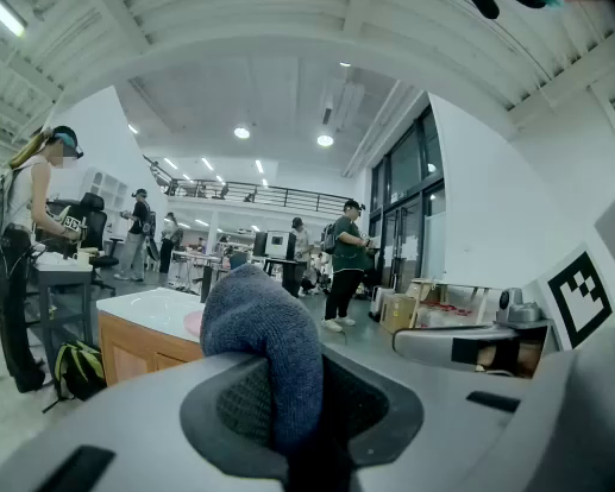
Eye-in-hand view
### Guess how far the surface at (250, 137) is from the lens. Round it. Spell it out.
seventeen feet

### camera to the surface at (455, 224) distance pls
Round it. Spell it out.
seven feet

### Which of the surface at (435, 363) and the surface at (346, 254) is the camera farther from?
the surface at (346, 254)

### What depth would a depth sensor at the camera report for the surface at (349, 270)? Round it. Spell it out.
seven feet

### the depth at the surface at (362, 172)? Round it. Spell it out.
nineteen feet

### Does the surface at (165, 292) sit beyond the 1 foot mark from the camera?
yep

